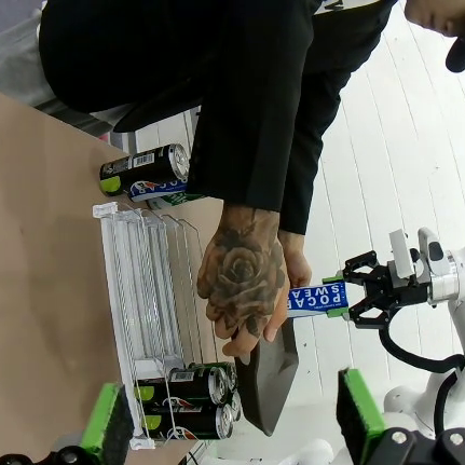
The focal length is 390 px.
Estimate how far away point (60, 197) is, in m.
0.48
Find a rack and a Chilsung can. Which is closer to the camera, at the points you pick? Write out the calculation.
Rack: at (151, 248), depth ≈ 70.3 cm
Chilsung can: at (192, 387), depth ≈ 53.4 cm
Comparison: 53.4 < 70.3
Answer: Chilsung can
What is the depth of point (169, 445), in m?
0.66
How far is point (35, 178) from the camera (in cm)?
43.1
